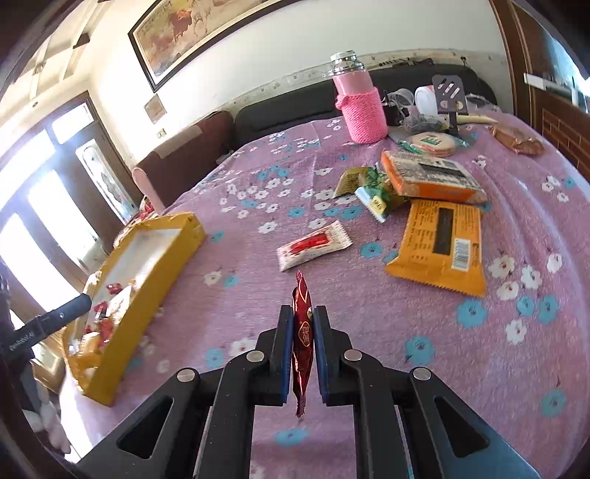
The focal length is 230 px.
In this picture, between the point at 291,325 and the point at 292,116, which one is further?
the point at 292,116

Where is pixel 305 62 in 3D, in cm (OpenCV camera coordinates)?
(3.2, -137.6, 120.1)

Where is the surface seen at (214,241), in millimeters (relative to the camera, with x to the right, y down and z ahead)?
(-125, -18, 314)

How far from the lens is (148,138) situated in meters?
2.062

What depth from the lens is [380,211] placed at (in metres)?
0.208

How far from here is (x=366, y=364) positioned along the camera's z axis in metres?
0.073

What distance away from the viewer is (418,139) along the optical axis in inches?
11.75

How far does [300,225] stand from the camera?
26.6 centimetres

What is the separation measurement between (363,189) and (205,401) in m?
0.229

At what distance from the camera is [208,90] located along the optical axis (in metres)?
1.520

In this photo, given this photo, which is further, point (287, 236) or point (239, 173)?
point (239, 173)

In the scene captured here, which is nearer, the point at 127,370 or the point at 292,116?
the point at 127,370

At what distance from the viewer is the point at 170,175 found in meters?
1.234

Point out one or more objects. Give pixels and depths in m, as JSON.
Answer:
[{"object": "pink-sleeved bottle", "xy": [360, 103], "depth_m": 0.323}, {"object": "red foil snack packet", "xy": [302, 332], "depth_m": 0.105}, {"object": "red-and-white sachet", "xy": [313, 245], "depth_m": 0.218}]

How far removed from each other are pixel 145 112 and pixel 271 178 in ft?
8.890

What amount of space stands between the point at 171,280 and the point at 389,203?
28.4cm

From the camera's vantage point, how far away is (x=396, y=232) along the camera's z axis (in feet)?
0.677

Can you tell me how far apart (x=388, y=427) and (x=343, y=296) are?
136 mm
